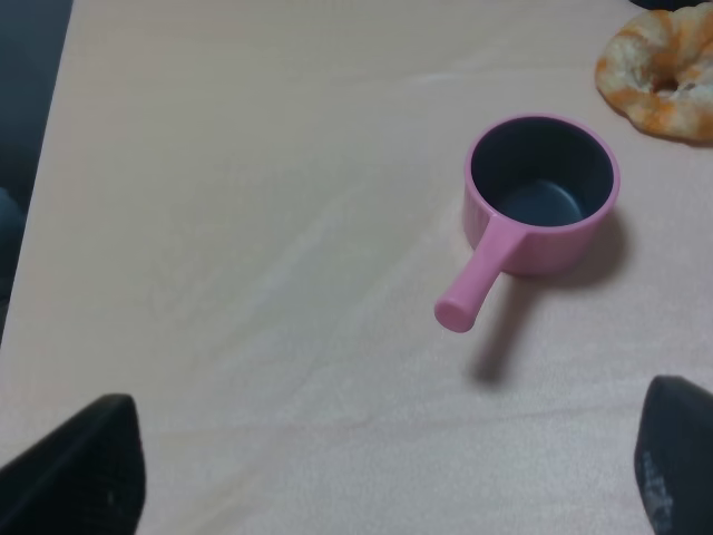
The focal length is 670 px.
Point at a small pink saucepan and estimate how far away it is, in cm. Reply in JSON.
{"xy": [543, 195], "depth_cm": 44.1}
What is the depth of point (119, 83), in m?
0.511
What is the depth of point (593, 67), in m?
0.506
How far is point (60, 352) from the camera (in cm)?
39.6
